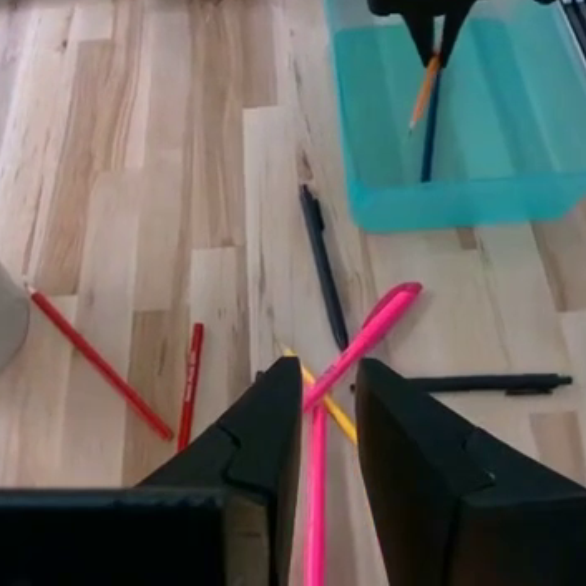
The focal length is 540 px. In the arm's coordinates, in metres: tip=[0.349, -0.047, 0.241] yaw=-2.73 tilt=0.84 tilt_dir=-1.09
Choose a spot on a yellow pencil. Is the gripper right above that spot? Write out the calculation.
Yellow pencil: at (334, 409)
Spot straight below the gripper: (338, 515)
Error right in the picture ≈ 0.000 m
Error up in the picture ≈ 0.065 m
Picture right, in the arm's axes = (cos(yaw), sin(yaw)) = (cos(-2.73), sin(-2.73)) = (-0.916, -0.400)
Picture up, in the arm's axes = (-sin(yaw), cos(yaw)) = (0.400, -0.916)
Move = error right × picture right + error up × picture up = 0.000 × (-0.916, -0.400) + 0.065 × (0.400, -0.916) = (0.026, -0.060) m
New position = tip + move = (0.349, -0.047) + (0.026, -0.060) = (0.375, -0.107) m
Distance to move = √(0.026² + (-0.060)²) = 0.065 m
Lined up (within 0.02 m)? 0.065 ≥ 0.02, so no
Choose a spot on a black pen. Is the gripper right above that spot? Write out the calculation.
Black pen: at (311, 206)
Spot straight below the gripper: (338, 515)
Error right in the picture ≈ -0.012 m
Error up in the picture ≈ 0.228 m
Picture right, in the arm's axes = (cos(yaw), sin(yaw)) = (cos(-2.73), sin(-2.73)) = (-0.916, -0.400)
Picture up, in the arm's axes = (-sin(yaw), cos(yaw)) = (0.400, -0.916)
Move = error right × picture right + error up × picture up = -0.012 × (-0.916, -0.400) + 0.228 × (0.400, -0.916) = (0.102, -0.204) m
New position = tip + move = (0.349, -0.047) + (0.102, -0.204) = (0.451, -0.251) m
Distance to move = √(0.102² + (-0.204)²) = 0.228 m
Lined up (within 0.02 m)? 0.228 ≥ 0.02, so no
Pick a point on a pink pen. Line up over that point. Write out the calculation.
Pink pen: at (400, 297)
Spot straight below the gripper: (338, 515)
Error right in the picture ≈ 0.050 m
Error up in the picture ≈ 0.142 m
Picture right, in the arm's axes = (cos(yaw), sin(yaw)) = (cos(-2.73), sin(-2.73)) = (-0.916, -0.400)
Picture up, in the arm's axes = (-sin(yaw), cos(yaw)) = (0.400, -0.916)
Move = error right × picture right + error up × picture up = 0.050 × (-0.916, -0.400) + 0.142 × (0.400, -0.916) = (0.011, -0.150) m
New position = tip + move = (0.349, -0.047) + (0.011, -0.150) = (0.360, -0.197) m
Distance to move = √(0.011² + (-0.150)²) = 0.150 m
Lined up already (within 0.02 m)? 0.150 ≥ 0.02, so no
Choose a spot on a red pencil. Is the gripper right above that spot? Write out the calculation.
Red pencil: at (42, 302)
Spot straight below the gripper: (338, 515)
Error right in the picture ≈ -0.218 m
Error up in the picture ≈ 0.150 m
Picture right, in the arm's axes = (cos(yaw), sin(yaw)) = (cos(-2.73), sin(-2.73)) = (-0.916, -0.400)
Picture up, in the arm's axes = (-sin(yaw), cos(yaw)) = (0.400, -0.916)
Move = error right × picture right + error up × picture up = -0.218 × (-0.916, -0.400) + 0.150 × (0.400, -0.916) = (0.260, -0.050) m
New position = tip + move = (0.349, -0.047) + (0.260, -0.050) = (0.609, -0.097) m
Distance to move = √(0.260² + (-0.050)²) = 0.265 m
Lined up (within 0.02 m)? 0.265 ≥ 0.02, so no
